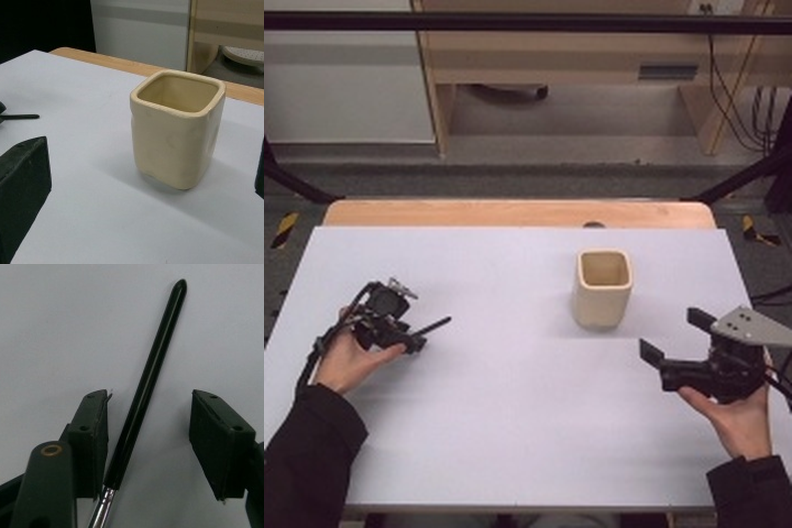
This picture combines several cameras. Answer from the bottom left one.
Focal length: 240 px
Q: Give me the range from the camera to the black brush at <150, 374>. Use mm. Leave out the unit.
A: 112
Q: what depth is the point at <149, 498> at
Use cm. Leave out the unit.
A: 10.6
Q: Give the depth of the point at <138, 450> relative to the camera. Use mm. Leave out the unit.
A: 109
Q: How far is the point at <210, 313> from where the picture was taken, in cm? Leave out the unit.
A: 12.1
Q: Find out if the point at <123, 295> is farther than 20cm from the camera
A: No.
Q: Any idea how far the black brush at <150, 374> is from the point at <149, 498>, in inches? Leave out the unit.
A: 2.2
